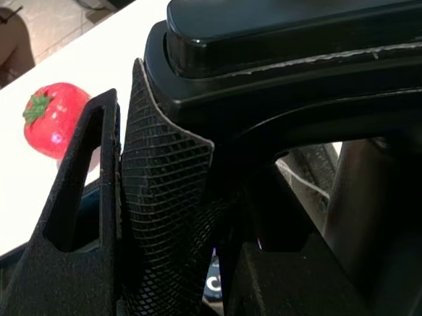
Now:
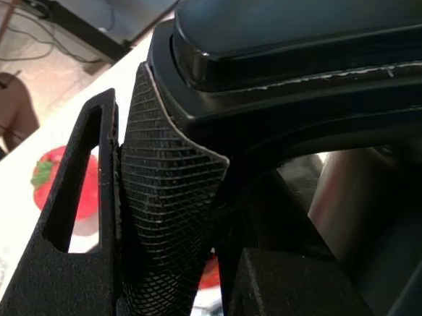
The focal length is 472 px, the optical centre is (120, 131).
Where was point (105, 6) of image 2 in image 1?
out of view
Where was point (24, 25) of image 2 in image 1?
out of view
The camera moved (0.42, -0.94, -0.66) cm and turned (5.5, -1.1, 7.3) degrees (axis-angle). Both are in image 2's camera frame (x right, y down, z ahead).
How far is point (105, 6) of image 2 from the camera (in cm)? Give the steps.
In image 1: out of view, so can't triangulate
Depth by eye ≈ 187.4 cm
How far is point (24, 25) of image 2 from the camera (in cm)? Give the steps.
In image 1: out of view, so can't triangulate
Depth by eye ≈ 145.2 cm
